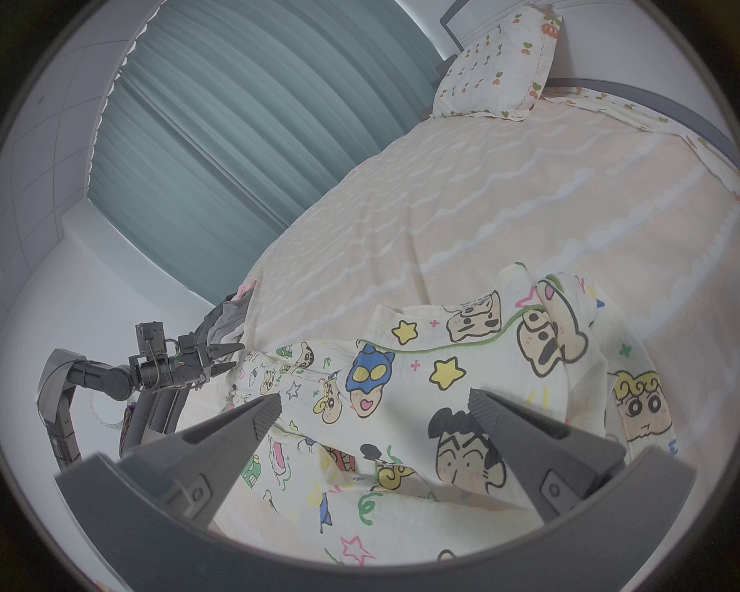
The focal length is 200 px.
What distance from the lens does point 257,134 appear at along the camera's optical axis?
1040mm

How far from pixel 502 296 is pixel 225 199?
1.949 meters

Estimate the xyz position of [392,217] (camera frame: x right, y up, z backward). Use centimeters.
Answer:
(4.0, 14.0, -34.0)

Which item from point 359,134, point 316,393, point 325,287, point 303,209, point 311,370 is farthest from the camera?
point 303,209

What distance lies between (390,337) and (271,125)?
1624mm

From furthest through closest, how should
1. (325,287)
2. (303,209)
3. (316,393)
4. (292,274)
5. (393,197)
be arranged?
(303,209), (292,274), (393,197), (325,287), (316,393)

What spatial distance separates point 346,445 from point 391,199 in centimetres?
41.9

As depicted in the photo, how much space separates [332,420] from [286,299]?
0.360 meters

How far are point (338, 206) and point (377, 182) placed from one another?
197mm

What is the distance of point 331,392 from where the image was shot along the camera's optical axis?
0.160 metres

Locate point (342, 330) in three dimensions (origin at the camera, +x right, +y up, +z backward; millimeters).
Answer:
(-33, -42, -241)

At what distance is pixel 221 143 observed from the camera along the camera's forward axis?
1026 millimetres

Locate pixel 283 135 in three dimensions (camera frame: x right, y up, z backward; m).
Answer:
(-0.599, 1.112, -1.074)

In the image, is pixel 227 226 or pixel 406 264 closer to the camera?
pixel 406 264

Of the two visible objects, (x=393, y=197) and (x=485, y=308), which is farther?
(x=393, y=197)

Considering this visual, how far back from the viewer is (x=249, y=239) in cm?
163.3

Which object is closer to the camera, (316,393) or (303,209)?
(316,393)

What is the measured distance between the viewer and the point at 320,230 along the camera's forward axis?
64.2cm

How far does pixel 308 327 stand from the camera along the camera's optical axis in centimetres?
30.1

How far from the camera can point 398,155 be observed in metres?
0.634

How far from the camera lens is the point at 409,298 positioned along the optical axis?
20.0 cm

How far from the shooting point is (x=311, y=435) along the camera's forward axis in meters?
0.155

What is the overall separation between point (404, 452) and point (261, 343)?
399 millimetres
